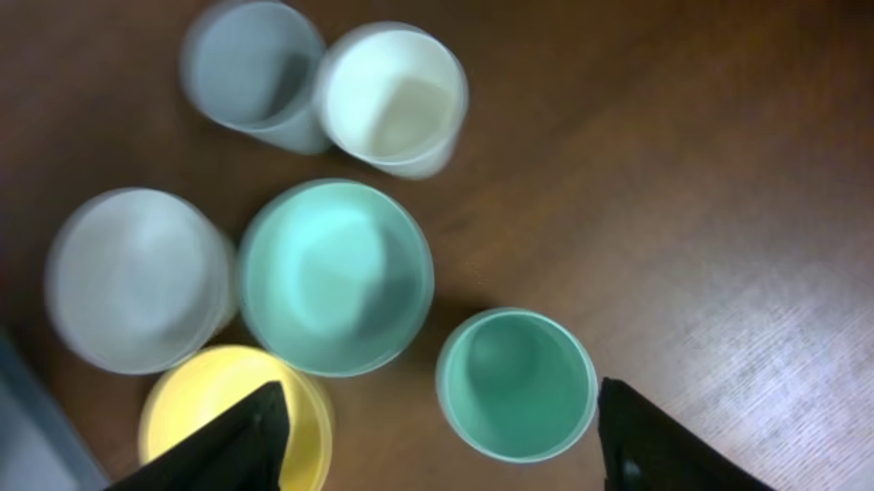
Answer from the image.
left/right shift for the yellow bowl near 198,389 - left by 162 mm
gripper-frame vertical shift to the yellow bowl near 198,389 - down by 146 mm
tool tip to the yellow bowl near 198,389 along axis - 161 mm
